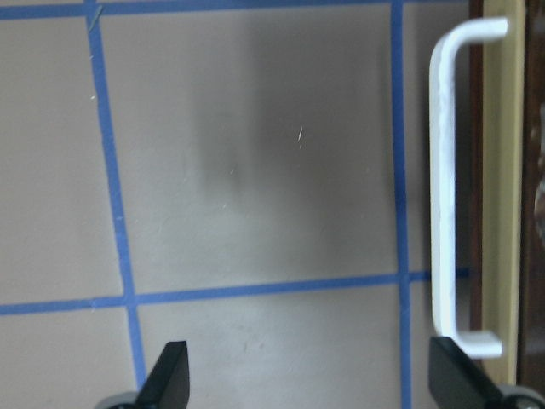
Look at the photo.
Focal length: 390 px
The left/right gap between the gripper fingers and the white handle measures 5 inches to the right.
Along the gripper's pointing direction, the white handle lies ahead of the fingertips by 4 inches.
